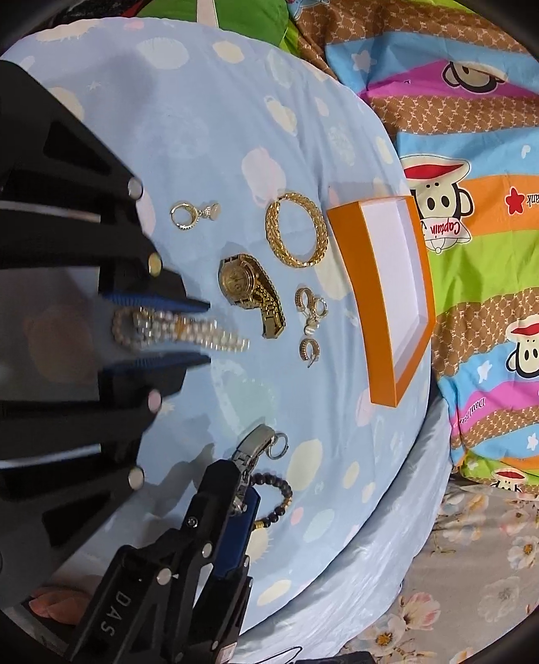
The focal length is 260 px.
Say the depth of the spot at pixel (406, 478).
0.356 m
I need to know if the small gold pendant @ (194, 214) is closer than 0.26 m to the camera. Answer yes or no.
Yes
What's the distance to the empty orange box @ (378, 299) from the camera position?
0.204 m
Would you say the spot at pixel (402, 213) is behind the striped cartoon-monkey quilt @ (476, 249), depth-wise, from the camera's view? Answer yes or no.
No
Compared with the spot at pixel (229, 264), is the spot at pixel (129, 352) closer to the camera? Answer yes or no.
Yes
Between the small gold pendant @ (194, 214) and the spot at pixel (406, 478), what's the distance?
0.494 m
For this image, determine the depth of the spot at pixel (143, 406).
0.071 m
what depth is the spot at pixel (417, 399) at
0.399 m
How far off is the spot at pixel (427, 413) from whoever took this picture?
0.481 m
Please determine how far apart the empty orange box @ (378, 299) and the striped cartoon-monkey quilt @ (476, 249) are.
0.430 m
